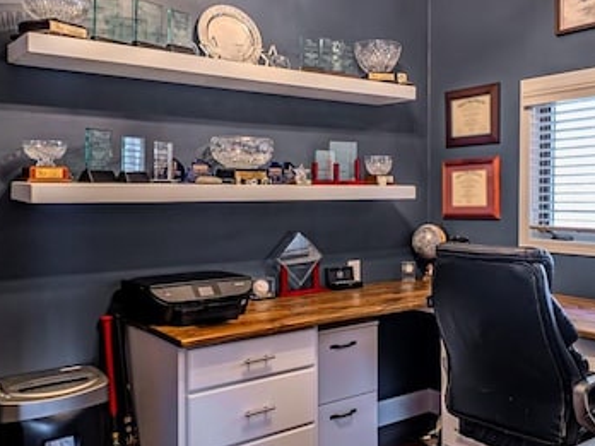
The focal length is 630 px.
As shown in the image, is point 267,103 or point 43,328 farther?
point 267,103

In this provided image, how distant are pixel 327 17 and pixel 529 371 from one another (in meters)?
2.23

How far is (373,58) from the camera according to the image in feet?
10.8

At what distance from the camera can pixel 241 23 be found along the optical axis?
3.08 metres

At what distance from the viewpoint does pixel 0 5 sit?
2547mm

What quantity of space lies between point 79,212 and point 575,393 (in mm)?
2025

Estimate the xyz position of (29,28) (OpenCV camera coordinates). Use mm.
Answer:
(-981, -722, 2411)

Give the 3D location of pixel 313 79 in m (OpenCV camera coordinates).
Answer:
(0.08, -0.69, 3.01)

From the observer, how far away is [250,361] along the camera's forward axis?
2455 mm

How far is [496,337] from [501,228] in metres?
1.50

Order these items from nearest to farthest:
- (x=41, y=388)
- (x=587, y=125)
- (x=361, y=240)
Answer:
(x=41, y=388), (x=587, y=125), (x=361, y=240)

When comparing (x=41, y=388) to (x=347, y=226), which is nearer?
(x=41, y=388)

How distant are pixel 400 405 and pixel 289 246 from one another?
1.16m

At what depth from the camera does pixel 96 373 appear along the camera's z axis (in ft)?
8.32

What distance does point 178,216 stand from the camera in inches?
116

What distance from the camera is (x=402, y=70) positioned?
3664 mm

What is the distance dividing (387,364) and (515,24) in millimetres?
2012

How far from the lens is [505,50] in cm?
334

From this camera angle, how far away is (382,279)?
365 centimetres

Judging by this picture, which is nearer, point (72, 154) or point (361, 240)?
point (72, 154)

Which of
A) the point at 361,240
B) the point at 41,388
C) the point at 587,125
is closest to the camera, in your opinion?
the point at 41,388

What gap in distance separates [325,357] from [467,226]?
1.32m

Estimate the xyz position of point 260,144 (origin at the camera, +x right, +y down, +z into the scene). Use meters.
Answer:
(-0.17, -0.37, 2.95)
